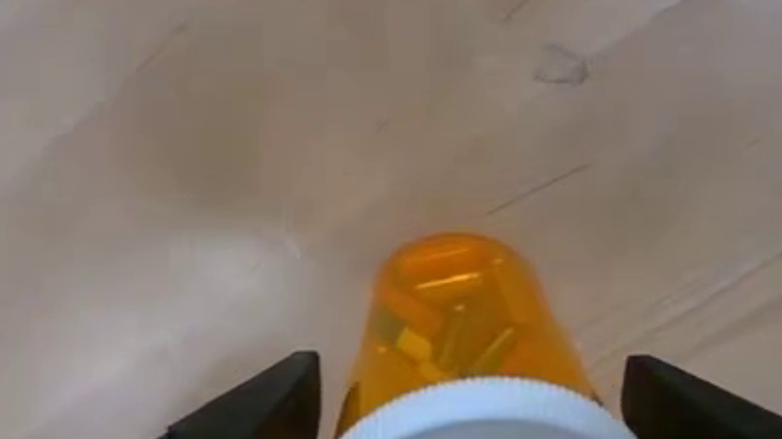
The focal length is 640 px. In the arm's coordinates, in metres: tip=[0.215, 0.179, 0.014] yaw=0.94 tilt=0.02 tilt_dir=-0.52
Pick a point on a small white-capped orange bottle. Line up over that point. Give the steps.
Small white-capped orange bottle: pixel (470, 430)
Going straight down, the gripper lands at: (485, 385)
Gap right in the image: about -0.006 m
Gap up in the image: about 0.017 m (as if seen from straight overhead; perspective puts the point's pixel below the landing spot)
Image right, in the arm's axes = (cos(yaw), sin(yaw)) = (cos(0.94), sin(0.94)) = (0.590, 0.808)
Image up, in the arm's axes = (-sin(yaw), cos(yaw)) = (-0.808, 0.590)
Move = gap right * image right + gap up * image up = -0.006 * (0.590, 0.808) + 0.017 * (-0.808, 0.590) = (-0.017, 0.005) m
Target = tip + move = (0.215, 0.179) + (-0.017, 0.005) = (0.198, 0.184) m
Distance to move = sqrt((-0.017)^2 + 0.005^2) = 0.018 m
Lined up to begin with (within 0.02 m)? 0.018 < 0.02, so yes
